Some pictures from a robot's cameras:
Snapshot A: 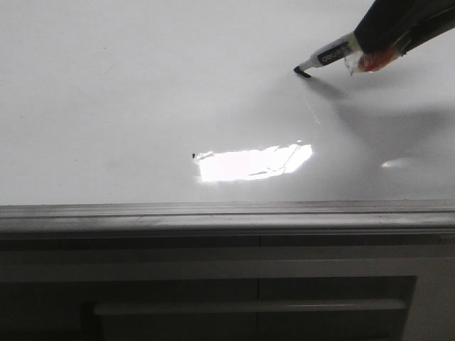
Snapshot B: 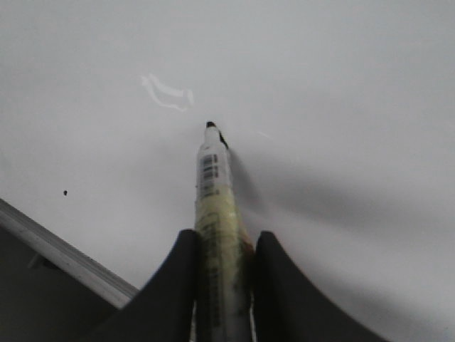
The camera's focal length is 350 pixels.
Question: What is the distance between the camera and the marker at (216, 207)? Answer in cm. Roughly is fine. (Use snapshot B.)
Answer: about 11 centimetres

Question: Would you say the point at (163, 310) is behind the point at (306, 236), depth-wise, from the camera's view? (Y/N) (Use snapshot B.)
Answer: N

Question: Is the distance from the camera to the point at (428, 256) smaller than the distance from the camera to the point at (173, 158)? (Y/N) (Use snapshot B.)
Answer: Y

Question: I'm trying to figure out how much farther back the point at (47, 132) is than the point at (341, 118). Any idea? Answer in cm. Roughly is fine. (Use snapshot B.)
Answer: about 8 centimetres

